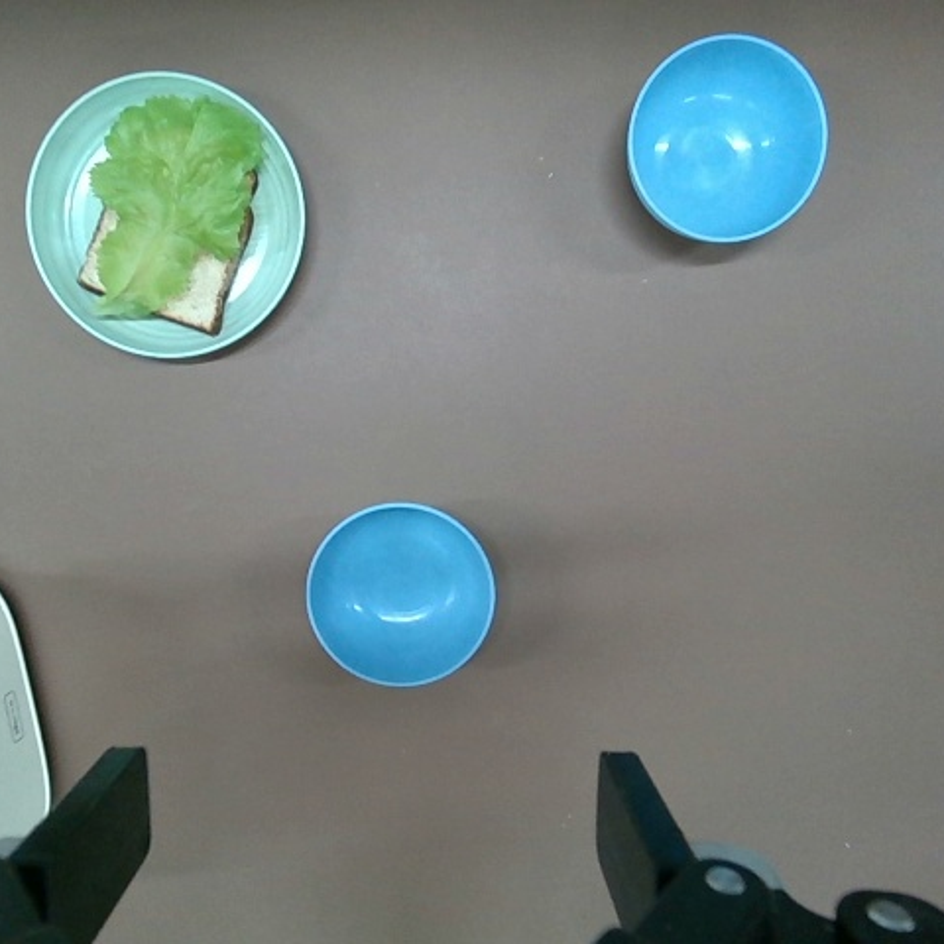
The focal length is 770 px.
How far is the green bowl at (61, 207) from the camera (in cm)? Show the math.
Real span ≈ 20.0 cm
Edge pixels: (165, 73), (165, 358)
Span in pixels = 358 − 73 = 285 px
Depth = focal length × real span / span in pixels = 770 × 20.0 / 285 = 54.0 cm
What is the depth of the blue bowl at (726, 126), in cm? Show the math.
Real span ≈ 13.1 cm
Edge pixels: (628, 137), (826, 137)
Span in pixels = 826 − 628 = 198 px
Depth = focal length × real span / span in pixels = 770 × 13.1 / 198 = 50.9 cm
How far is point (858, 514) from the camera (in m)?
0.583
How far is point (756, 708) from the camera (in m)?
0.604
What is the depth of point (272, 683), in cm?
60.5
